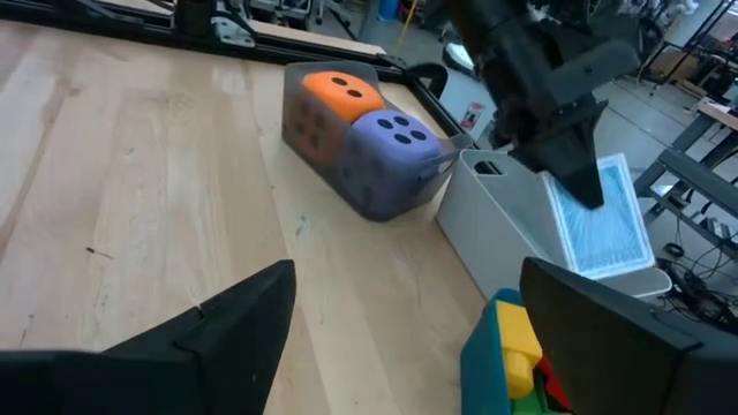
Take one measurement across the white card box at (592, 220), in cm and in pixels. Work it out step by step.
Actual span ≈ 6.3 cm
Opposite edges: (557, 230), (637, 209)
Span in the image = √((637 − 557)² + (230 − 209)²) = 83 px
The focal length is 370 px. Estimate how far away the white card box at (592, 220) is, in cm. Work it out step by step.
Distance from the camera = focal length × actual span ÷ span in the image = 370 × 6.3 ÷ 83 = 28.1 cm
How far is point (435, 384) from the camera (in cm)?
27.2
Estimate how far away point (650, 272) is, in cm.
33.5
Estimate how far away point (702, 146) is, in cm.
238.0
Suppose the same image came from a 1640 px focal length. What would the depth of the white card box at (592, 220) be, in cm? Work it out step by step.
Distance from the camera = focal length × actual span ÷ span in the image = 1640 × 6.3 ÷ 83 = 124.5 cm
